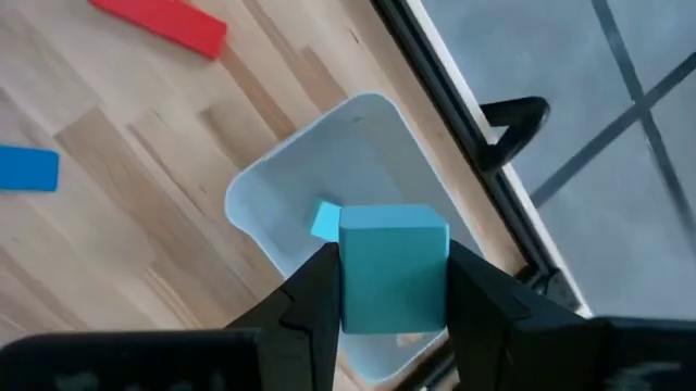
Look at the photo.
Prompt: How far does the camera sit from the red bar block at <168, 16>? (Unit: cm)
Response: 26.1 cm or so.

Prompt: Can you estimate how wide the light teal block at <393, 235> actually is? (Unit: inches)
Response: Just about 1.1 in.

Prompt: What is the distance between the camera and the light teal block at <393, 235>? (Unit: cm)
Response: The depth is 9.3 cm.

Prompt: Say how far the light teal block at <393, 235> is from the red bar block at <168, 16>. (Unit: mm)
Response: My estimate is 267 mm.

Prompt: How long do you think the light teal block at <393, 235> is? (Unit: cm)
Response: I'd say 3.8 cm.

